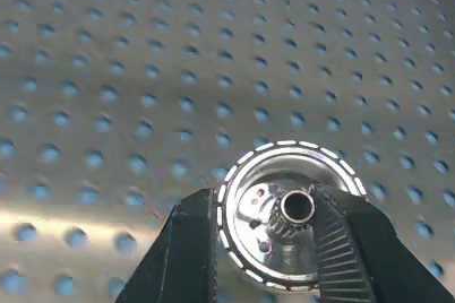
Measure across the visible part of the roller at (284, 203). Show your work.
Real size ≈ 4.1 cm
Edges: (246, 277), (316, 145)
Size in the image = √((316 − 246)² + (277 − 145)²) = 149 px
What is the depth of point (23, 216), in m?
0.157
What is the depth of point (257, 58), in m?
0.222
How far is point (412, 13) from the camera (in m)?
0.273
